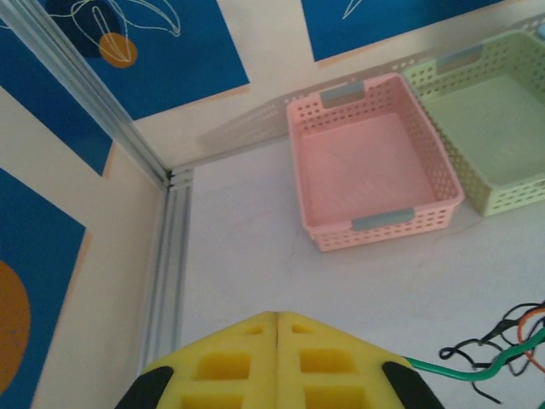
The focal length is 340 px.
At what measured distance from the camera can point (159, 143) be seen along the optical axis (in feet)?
2.358

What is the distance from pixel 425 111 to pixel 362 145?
0.125 metres

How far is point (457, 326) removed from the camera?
0.408m

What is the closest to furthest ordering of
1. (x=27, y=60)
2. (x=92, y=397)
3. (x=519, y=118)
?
(x=92, y=397) → (x=27, y=60) → (x=519, y=118)

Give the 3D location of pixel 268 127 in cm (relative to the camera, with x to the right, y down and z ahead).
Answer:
(-0.9, -16.3, 71.1)

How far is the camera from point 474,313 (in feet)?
1.347

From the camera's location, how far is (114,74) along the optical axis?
1.930 feet

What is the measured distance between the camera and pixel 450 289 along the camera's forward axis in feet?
1.426

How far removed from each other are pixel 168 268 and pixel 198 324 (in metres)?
0.136

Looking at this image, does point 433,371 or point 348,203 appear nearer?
point 433,371

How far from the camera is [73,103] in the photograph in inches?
22.15

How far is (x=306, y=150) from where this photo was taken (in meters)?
0.652

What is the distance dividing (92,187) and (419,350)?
0.547 meters

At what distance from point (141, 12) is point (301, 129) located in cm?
33.2

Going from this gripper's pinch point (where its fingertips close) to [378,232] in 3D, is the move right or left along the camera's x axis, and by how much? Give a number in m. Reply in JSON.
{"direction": "right", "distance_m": 0.147}

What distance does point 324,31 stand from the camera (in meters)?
0.561

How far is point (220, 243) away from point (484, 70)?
0.569 metres

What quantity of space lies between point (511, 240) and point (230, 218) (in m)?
0.434

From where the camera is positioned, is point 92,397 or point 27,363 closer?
point 27,363

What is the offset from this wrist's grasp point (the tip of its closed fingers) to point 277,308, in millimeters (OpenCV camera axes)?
(5, 117, 397)

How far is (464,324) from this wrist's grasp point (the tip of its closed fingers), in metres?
0.406

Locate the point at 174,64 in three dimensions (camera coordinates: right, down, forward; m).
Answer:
(-0.172, -0.245, 0.584)

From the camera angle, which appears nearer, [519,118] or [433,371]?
[433,371]

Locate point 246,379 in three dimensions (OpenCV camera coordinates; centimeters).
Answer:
(-0.5, 3.2, 6.1)

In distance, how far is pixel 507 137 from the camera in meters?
0.536

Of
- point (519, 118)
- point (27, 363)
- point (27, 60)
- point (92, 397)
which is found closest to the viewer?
point (27, 363)

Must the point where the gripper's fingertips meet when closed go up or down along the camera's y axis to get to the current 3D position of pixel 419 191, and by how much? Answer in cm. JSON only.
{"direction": "up", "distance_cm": 5.5}
